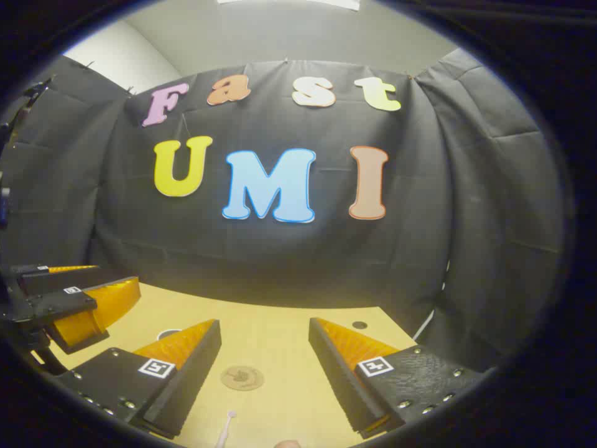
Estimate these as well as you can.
Camera-wise, the spot at (210,262) or the coaster @ (242,378), which is closer? Answer in JSON.
Answer: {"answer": "coaster @ (242,378)"}
Could you estimate how far the spot at (248,295) is from the camera (cm)? Answer in JSON.
Answer: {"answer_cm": 70.8}
I need to know if the spot at (243,133) is closer than 94cm to the camera. Answer in JSON.
Answer: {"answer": true}
I want to know how far the coaster @ (242,378) is from the spot at (268,196). In cm, please. Answer in JSON.
Answer: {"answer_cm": 61.5}
